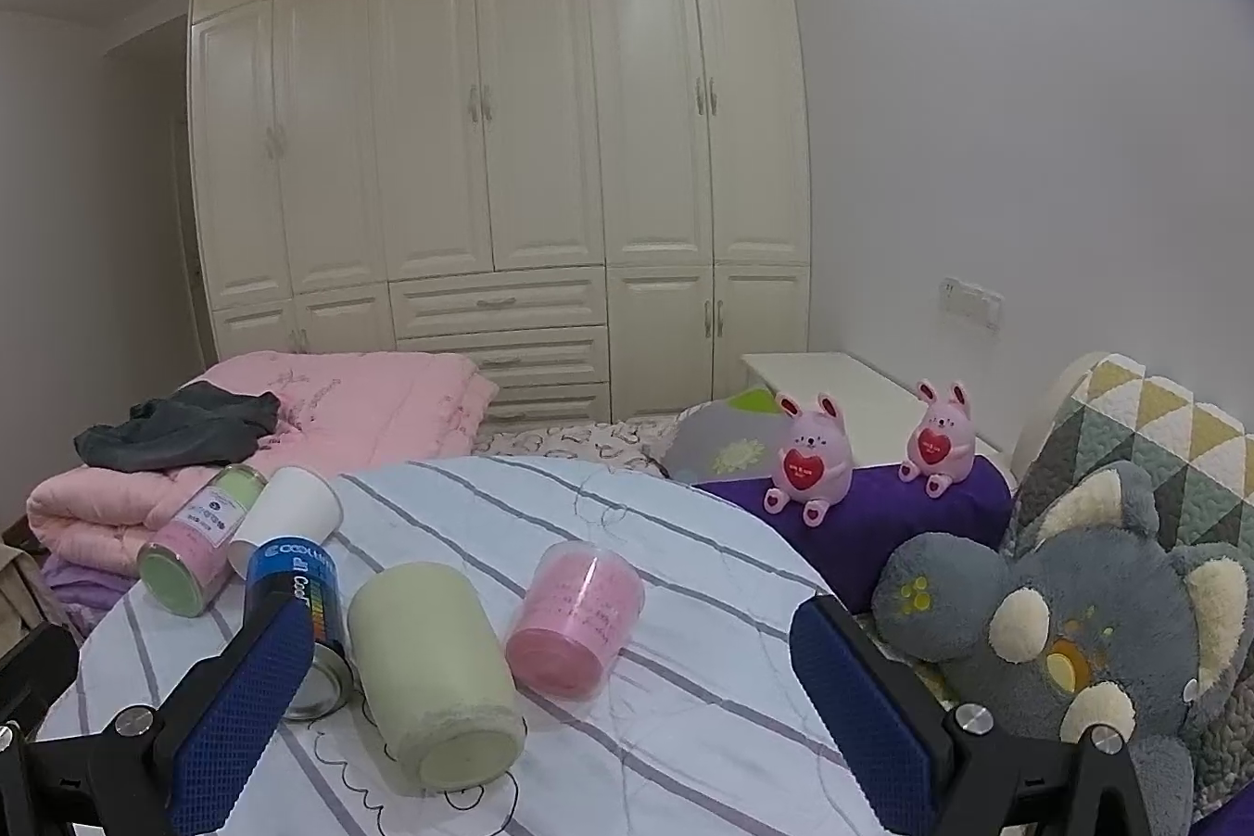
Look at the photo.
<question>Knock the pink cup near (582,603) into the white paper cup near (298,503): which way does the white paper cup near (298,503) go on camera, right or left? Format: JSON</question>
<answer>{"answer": "left"}</answer>
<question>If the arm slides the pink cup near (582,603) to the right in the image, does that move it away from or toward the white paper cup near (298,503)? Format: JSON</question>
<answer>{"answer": "away from"}</answer>
